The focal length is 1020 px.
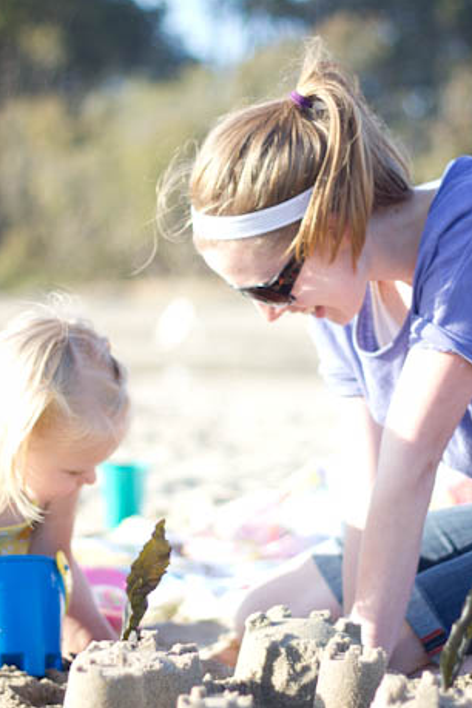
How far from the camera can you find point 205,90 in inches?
946

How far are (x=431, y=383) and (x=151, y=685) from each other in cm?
80

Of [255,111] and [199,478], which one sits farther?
[199,478]

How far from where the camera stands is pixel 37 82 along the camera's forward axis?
30839mm

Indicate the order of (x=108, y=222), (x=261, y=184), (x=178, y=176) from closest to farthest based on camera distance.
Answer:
(x=261, y=184) < (x=178, y=176) < (x=108, y=222)

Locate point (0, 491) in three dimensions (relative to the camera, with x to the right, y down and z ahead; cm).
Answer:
(-63, 37, 273)

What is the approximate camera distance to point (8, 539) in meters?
2.96

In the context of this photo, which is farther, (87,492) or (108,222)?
(108,222)

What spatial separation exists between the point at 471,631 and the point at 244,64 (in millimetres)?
22462

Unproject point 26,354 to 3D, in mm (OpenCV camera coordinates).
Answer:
(-543, 0, 2663)

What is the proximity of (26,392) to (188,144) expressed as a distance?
747 millimetres

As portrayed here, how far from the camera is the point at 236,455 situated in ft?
18.1

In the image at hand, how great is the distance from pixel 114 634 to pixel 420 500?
4.27 feet

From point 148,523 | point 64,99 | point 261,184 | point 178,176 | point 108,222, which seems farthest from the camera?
point 64,99

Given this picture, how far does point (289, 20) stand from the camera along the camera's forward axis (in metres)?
29.0

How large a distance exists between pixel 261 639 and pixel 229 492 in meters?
2.51

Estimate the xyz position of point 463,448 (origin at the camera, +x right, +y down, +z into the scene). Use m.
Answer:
(0.54, 0.22, 2.43)

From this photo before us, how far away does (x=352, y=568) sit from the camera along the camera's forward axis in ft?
8.40

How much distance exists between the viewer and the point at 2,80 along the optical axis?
31.1m

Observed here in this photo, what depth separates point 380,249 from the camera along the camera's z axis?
2.26m

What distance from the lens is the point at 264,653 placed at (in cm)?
191

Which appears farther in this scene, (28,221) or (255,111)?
(28,221)

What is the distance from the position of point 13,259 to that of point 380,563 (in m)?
23.4
